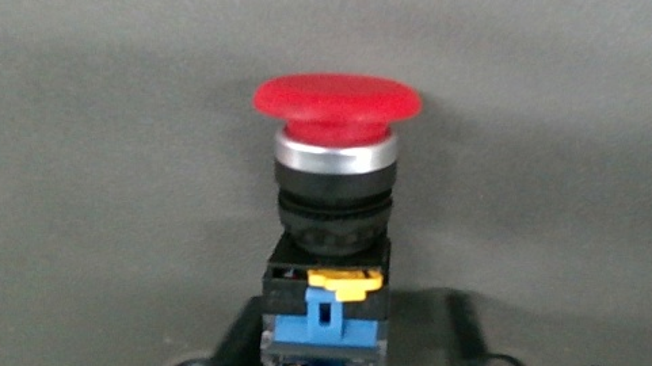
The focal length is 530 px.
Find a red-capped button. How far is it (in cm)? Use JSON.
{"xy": [339, 107], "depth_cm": 11.6}
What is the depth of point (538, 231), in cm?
15.3
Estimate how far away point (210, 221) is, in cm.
15.5
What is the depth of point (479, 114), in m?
0.145
